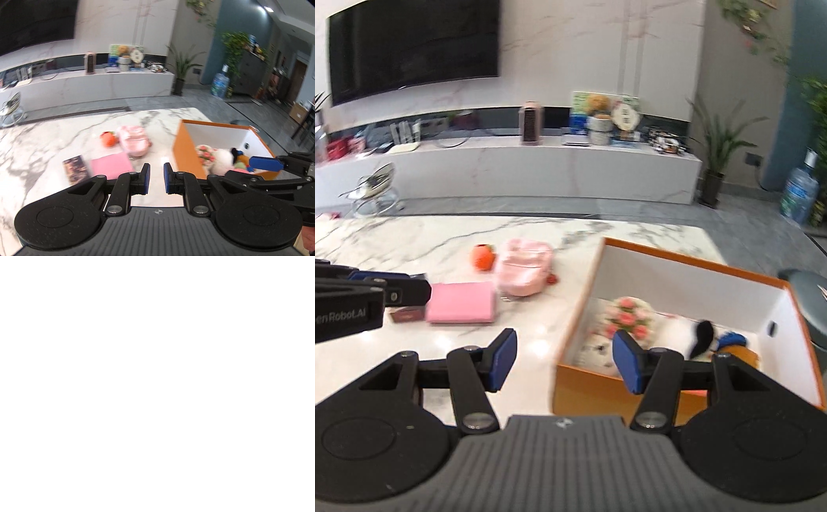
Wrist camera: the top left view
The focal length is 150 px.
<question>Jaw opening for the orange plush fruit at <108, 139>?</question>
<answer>approx. 51 mm</answer>
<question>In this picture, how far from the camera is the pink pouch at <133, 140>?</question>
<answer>approx. 421 mm</answer>
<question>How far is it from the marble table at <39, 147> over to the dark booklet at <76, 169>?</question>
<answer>approx. 195 mm</answer>
